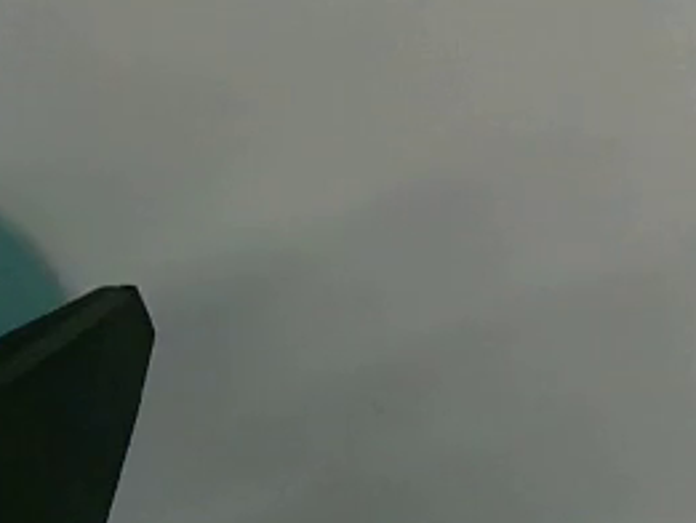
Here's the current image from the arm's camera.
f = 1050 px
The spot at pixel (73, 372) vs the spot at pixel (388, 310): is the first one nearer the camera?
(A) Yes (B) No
A

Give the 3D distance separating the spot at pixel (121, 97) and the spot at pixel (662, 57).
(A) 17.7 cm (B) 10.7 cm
A

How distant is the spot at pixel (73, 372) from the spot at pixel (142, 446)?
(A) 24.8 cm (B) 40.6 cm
A

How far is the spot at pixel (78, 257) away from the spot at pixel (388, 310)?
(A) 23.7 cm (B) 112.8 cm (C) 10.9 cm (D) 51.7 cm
C

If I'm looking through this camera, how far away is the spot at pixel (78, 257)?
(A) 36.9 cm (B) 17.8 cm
A

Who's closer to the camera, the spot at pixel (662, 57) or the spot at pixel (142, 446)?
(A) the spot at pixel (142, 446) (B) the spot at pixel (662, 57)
B

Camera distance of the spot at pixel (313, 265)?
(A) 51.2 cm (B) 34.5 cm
B

